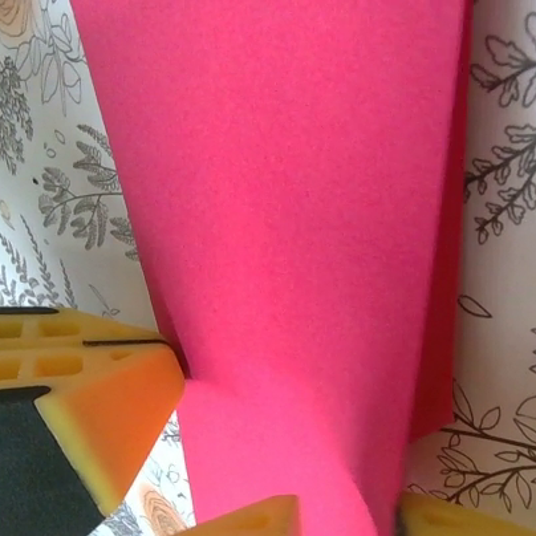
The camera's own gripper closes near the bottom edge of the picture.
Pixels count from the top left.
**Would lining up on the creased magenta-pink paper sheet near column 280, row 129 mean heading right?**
No.

